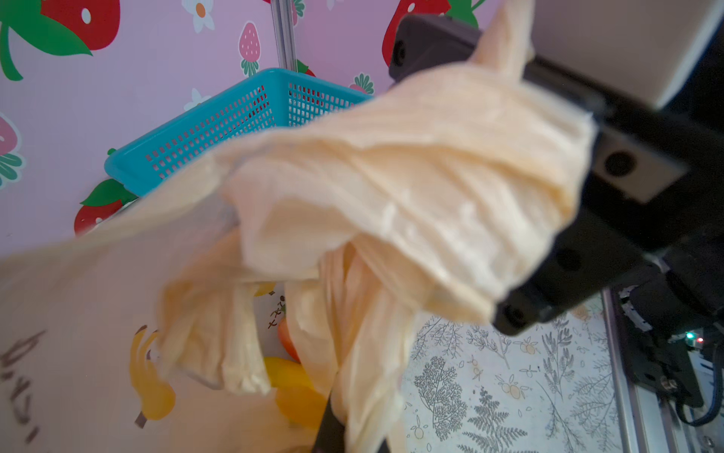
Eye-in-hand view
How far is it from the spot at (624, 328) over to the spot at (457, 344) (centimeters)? Somewhere around 23 centimeters.
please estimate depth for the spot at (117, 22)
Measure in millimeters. Close to 356 millimeters.
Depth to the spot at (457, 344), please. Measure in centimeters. Somewhere near 32 centimeters.
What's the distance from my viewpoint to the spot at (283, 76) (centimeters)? Around 50 centimeters.
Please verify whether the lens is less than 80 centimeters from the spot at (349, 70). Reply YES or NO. YES
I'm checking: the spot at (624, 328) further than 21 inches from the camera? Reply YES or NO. NO
